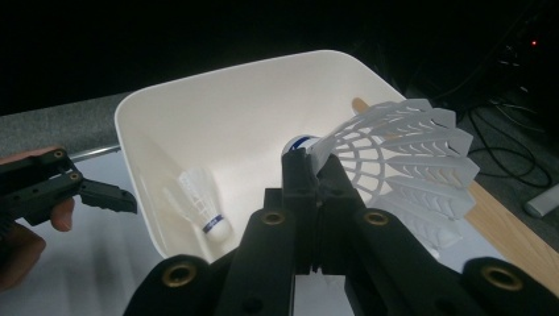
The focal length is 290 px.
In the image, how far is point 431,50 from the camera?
50.52 inches

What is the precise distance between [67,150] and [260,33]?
95.3 centimetres

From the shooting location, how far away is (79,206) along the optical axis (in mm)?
335

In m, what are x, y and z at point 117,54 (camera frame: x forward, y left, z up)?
(1.103, 0.623, 0.399)

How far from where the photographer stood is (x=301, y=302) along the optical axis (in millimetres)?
292

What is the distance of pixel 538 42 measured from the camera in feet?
4.92

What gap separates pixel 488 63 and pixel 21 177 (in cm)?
150.2

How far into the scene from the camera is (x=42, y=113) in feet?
4.14

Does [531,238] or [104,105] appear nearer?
[531,238]

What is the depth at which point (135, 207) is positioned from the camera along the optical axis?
8.56 inches

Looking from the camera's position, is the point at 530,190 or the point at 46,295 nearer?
the point at 46,295

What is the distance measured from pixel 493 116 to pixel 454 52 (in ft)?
2.07

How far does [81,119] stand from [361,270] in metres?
1.52

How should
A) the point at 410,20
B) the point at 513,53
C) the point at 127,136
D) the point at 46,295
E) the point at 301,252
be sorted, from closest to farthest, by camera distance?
the point at 301,252, the point at 127,136, the point at 46,295, the point at 410,20, the point at 513,53

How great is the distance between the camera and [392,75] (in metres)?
1.48

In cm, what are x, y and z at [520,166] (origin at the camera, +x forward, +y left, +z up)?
(136.3, -115.6, -4.4)

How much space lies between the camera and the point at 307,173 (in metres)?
0.10

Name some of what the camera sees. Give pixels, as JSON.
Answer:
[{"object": "white shuttlecock", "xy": [402, 158]}]
